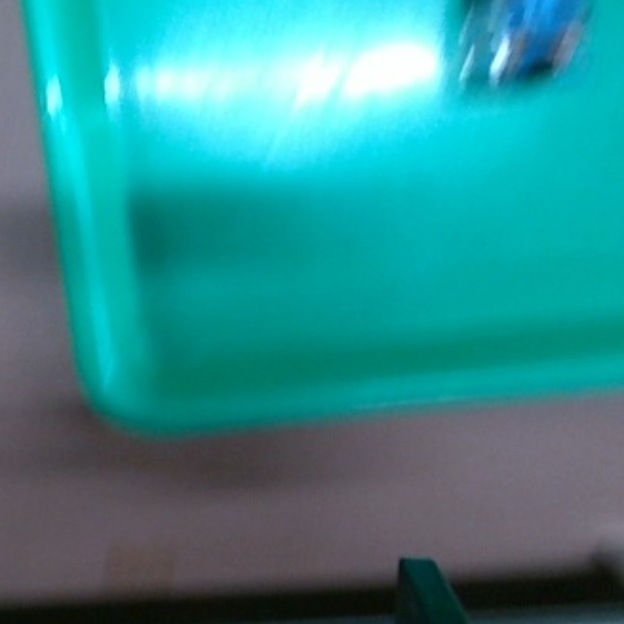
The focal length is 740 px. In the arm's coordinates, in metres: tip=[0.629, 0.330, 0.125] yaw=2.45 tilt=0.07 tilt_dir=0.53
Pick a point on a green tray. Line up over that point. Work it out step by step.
Green tray: pixel (311, 229)
Spot straight below the gripper: (211, 420)
Offset right in the image ≈ 0.038 m
Offset up in the image ≈ 0.067 m
Image right, in the arm's axes = (cos(yaw), sin(yaw)) = (cos(2.45), sin(2.45)) = (-0.770, 0.638)
Image up, in the arm's axes = (-sin(yaw), cos(yaw)) = (-0.638, -0.770)
Move = offset right × image right + offset up × image up = 0.038 × (-0.770, 0.638) + 0.067 × (-0.638, -0.770) = (-0.072, -0.027) m
Target = tip + move = (0.629, 0.330) + (-0.072, -0.027) = (0.557, 0.303) m
Distance to move = √((-0.072)² + (-0.027)²) = 0.077 m
Lined up to begin with (within 0.02 m)? 0.077 ≥ 0.02, so no
